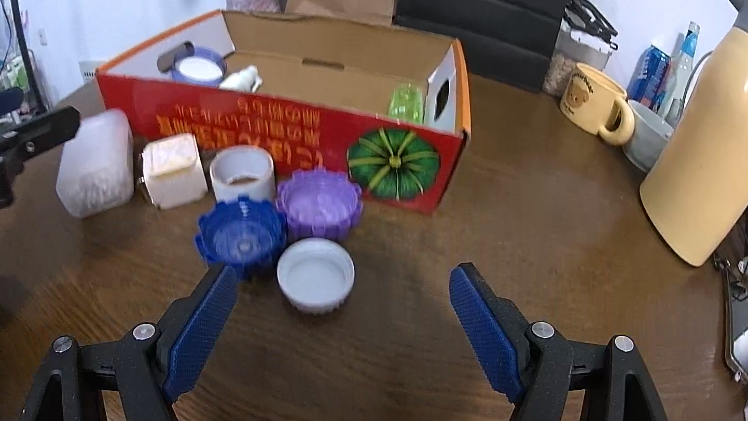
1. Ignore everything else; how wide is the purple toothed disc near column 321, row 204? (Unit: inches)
2.0 in or so.
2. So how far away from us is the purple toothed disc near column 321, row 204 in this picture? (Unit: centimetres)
Its depth is about 19.7 cm.
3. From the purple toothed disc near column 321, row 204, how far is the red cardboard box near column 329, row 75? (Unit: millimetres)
Somewhere around 232 mm.
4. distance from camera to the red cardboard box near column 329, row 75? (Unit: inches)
I'd estimate 14.9 in.
